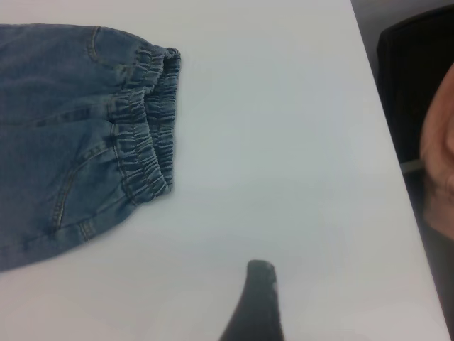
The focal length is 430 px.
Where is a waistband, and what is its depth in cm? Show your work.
Position in the image: (145, 135)
Endpoints: (113, 123), (173, 126)
Span in the image = √((173 − 113)² + (126 − 123)²) = 60 px
Physical span ≈ 6.9 cm
Depth = focal length × physical span ÷ span in the image = 430 × 6.9 ÷ 60 = 49.5 cm
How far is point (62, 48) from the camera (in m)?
0.56
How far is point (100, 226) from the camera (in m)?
0.45
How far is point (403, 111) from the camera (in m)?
0.79
